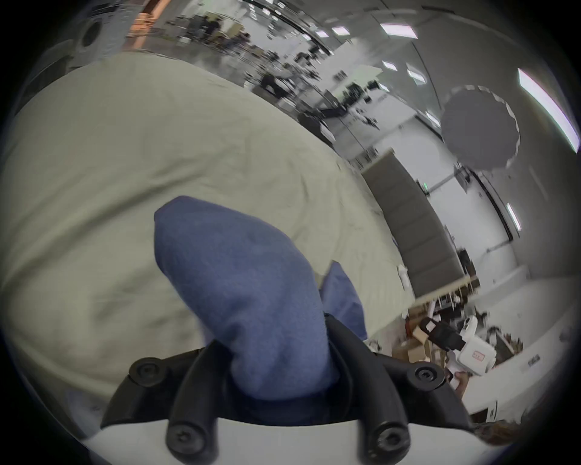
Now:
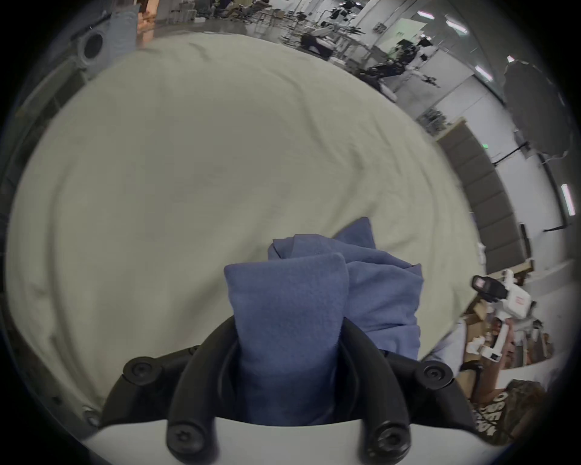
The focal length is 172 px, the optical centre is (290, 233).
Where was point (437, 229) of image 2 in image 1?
[301, 237]
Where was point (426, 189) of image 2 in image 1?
[298, 198]
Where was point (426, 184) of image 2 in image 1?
[302, 194]
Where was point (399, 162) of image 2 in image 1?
[256, 166]
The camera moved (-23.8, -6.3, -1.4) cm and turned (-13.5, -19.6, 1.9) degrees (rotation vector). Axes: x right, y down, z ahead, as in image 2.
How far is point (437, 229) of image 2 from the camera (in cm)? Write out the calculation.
Match in image 1: (301, 237)
Lens distortion: too large to triangulate
Estimated depth ≈ 33.8 cm
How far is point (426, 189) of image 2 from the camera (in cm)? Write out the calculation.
Match in image 1: (298, 198)
Lens distortion: too large to triangulate
Estimated depth ≈ 38.8 cm
